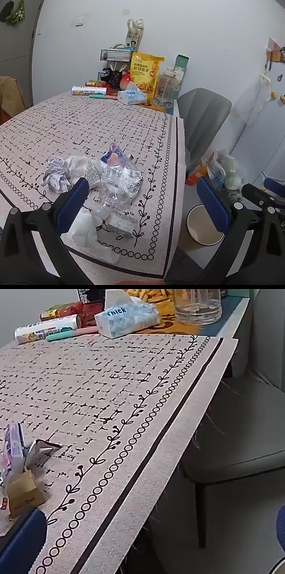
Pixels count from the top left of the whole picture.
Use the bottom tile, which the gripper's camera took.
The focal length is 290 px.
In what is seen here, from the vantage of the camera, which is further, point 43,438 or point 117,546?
point 43,438

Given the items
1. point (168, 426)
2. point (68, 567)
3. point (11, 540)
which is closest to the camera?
point (11, 540)

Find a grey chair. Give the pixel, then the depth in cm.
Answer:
[279, 402], 86.4 cm

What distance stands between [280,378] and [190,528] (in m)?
0.636

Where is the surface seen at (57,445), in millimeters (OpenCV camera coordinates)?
(-110, 19, 367)

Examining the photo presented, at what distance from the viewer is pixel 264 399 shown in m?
0.886

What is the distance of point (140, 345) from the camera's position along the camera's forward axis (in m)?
0.608

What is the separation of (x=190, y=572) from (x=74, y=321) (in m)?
0.879

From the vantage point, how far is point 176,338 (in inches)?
24.04

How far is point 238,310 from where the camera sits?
2.443 feet

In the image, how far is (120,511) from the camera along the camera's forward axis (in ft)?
0.926

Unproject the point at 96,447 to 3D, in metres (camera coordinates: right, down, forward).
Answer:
(-0.058, 0.020, 0.363)

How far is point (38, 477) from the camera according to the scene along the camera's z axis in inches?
13.16

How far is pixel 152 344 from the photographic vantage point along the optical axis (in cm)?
59.9

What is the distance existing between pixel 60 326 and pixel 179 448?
0.577 metres

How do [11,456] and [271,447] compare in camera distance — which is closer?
[11,456]

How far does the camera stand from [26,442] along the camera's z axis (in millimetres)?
395

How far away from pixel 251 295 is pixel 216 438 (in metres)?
0.522
